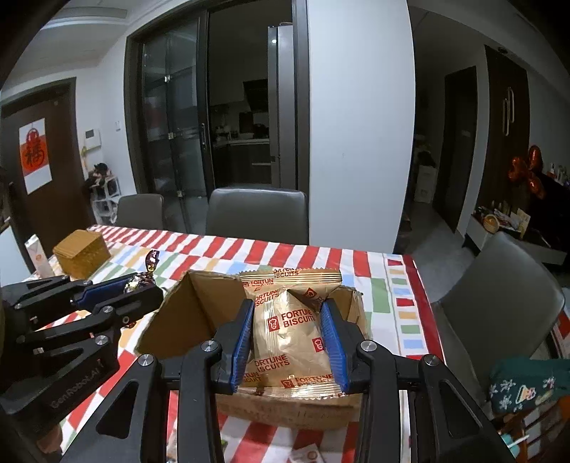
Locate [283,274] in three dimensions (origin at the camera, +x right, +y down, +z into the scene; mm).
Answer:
(-2, 16, 121)

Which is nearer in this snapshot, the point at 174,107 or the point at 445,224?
the point at 174,107

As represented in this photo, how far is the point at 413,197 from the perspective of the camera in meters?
2.938

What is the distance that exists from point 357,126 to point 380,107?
179 mm

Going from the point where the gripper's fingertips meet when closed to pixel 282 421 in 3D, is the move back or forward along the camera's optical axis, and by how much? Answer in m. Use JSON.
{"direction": "forward", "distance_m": 0.058}

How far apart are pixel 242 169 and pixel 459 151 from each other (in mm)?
3245

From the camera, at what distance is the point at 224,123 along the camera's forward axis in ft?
10.720

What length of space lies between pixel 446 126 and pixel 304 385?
3.575 m

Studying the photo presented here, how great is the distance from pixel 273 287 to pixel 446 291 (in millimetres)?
1811

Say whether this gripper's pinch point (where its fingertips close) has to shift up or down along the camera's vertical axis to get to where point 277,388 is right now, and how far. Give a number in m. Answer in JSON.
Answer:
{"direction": "down", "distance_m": 0.037}

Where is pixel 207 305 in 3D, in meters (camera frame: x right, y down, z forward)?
(-0.124, 0.092, 0.313)

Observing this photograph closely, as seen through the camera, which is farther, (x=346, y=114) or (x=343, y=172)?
(x=343, y=172)

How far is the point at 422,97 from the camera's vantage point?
2.349 meters

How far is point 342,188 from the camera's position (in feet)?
4.113

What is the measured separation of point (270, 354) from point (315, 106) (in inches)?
49.34

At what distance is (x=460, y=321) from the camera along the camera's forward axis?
1.769 feet

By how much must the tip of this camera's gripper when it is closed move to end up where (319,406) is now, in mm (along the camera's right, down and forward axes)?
(23, 88, 5)

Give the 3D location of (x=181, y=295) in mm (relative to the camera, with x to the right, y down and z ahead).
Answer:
(-143, 68, 267)

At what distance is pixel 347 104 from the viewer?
3.235 feet

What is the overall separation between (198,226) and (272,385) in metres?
1.963

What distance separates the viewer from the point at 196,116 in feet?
4.288

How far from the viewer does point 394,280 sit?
1.571 feet

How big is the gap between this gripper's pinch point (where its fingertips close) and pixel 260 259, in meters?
0.440

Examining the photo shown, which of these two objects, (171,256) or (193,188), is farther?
(193,188)

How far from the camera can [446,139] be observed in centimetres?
226.4

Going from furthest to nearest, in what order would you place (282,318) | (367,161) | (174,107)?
(174,107) → (367,161) → (282,318)

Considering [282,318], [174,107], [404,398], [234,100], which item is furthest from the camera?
[234,100]
